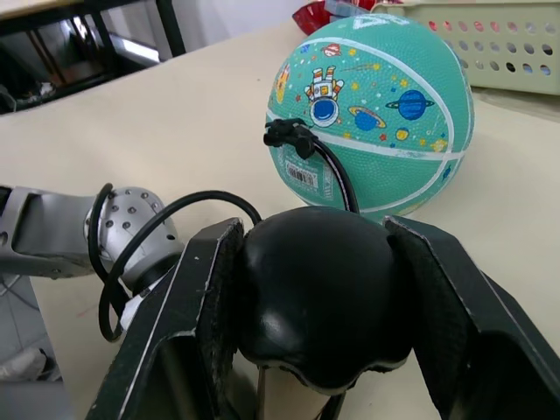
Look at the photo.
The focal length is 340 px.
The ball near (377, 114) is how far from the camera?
about 20.2 centimetres
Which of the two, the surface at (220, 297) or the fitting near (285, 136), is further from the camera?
the fitting near (285, 136)
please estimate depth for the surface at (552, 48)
about 36.7 centimetres
